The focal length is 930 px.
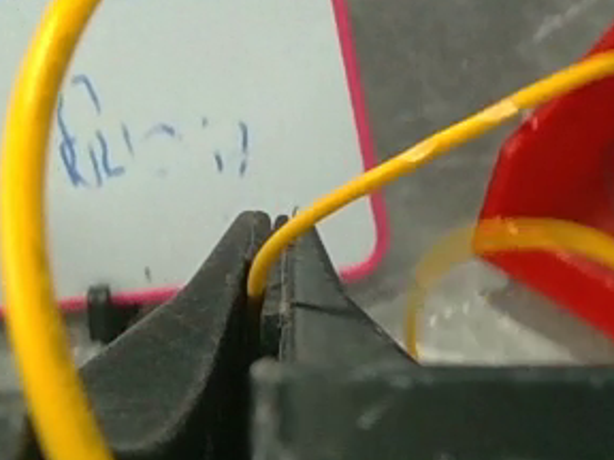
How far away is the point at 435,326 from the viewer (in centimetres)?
52.8

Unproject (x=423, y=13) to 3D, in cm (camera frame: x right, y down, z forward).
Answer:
(8.5, -15.8, 66.3)

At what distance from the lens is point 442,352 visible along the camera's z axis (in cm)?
51.8

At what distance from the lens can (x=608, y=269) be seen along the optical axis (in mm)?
514

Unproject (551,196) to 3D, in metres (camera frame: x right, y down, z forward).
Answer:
(0.139, -0.020, 0.527)

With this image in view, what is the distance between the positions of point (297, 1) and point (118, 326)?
0.224 metres

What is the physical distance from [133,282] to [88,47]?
0.139m

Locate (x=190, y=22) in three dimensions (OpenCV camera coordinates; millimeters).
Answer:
(-62, -112, 487)

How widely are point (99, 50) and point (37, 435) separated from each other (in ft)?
1.611

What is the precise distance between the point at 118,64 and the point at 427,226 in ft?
0.679

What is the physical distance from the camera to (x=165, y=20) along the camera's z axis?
0.490 m

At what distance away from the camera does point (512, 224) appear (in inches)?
20.19

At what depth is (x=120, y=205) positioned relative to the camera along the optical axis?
53.3 centimetres

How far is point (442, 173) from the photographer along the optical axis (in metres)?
0.583

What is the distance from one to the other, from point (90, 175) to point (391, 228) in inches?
7.17

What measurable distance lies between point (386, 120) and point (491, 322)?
0.165 meters

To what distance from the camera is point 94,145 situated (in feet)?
1.719

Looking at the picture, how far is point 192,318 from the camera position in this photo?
98mm

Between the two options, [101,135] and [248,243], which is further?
[101,135]
